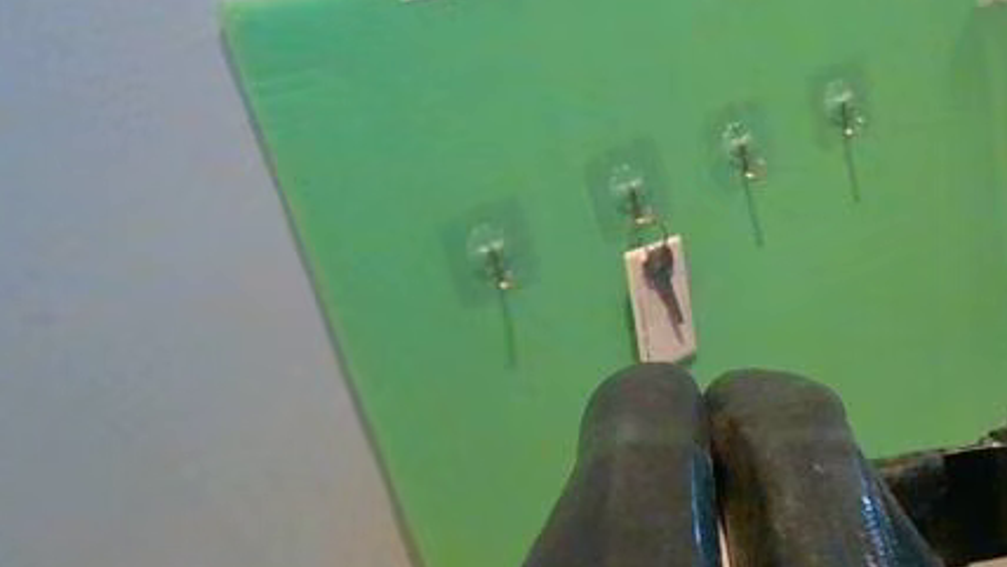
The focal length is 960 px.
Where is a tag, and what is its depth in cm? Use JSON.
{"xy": [655, 281], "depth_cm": 59.6}
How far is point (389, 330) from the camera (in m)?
0.54
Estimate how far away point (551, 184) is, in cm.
55.8
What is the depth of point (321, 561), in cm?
54.9
